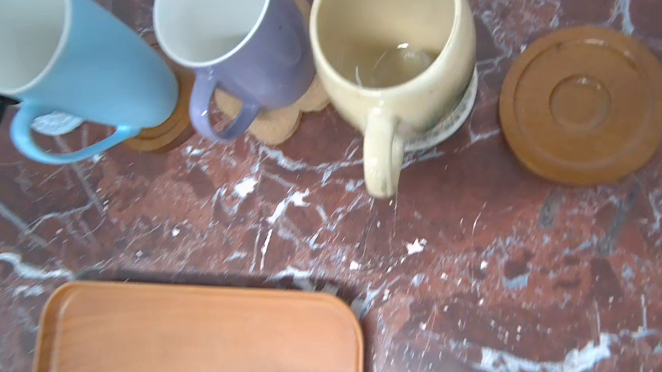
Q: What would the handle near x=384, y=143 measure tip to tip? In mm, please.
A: 47 millimeters
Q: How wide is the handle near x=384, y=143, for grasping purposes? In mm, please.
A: 24 millimeters
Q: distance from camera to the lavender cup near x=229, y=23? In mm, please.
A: 283 millimeters
